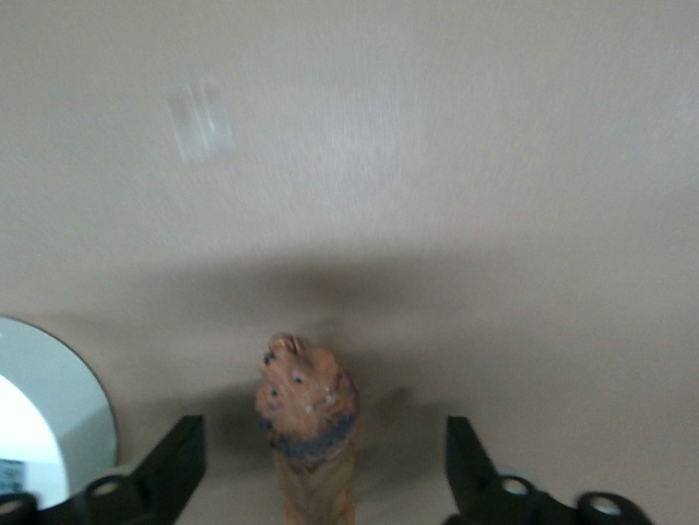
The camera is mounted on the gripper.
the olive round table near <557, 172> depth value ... not in view
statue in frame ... yes
